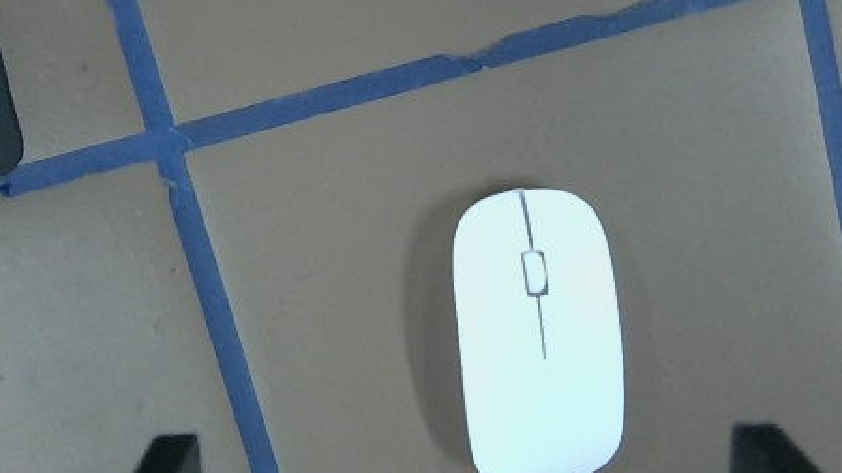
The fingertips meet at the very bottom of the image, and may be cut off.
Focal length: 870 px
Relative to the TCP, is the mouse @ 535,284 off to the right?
Yes

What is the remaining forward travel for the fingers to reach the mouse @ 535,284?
14.2 cm

